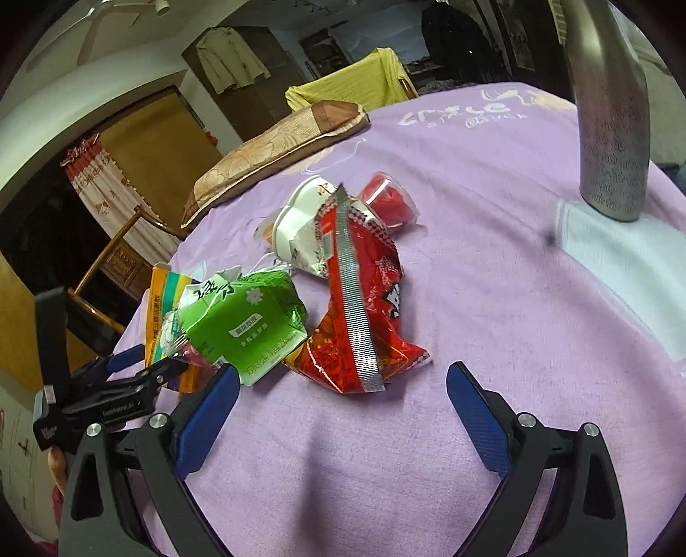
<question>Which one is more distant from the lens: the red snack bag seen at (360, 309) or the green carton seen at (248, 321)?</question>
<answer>green carton</answer>
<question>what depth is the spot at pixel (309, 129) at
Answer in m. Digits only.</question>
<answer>0.531</answer>
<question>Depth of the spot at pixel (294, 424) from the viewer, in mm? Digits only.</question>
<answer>151</answer>
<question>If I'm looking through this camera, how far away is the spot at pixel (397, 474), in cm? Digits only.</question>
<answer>10.6</answer>
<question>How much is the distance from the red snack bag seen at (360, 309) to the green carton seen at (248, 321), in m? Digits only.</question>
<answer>0.086</answer>
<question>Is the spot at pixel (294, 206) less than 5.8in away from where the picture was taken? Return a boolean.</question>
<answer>False</answer>
